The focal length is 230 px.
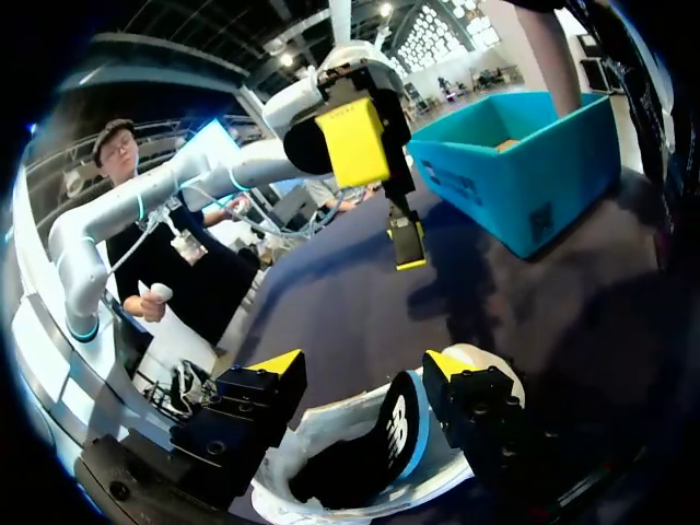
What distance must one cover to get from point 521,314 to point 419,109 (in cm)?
724.1

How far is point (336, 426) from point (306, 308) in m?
0.360

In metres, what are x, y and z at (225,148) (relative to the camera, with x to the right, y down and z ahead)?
(-1.088, -0.941, 1.372)

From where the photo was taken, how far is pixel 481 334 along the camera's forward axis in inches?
8.51

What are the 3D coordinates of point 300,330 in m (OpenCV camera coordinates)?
(-0.129, 0.122, 0.430)

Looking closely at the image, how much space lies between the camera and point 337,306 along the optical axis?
41.4cm

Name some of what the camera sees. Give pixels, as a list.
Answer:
- raised tongue [399,428]

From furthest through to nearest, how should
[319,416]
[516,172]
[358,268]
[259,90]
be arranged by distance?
[259,90], [358,268], [516,172], [319,416]

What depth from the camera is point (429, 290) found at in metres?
0.310

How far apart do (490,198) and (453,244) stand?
115mm

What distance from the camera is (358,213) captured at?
0.712 meters

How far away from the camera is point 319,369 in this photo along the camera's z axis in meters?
0.320

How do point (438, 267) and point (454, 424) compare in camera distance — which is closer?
point (454, 424)

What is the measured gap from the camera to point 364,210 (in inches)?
27.31

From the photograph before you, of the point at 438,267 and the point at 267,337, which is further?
the point at 267,337

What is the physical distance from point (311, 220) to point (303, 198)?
0.342m

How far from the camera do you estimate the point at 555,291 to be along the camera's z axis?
186 mm

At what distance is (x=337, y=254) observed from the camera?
583 millimetres
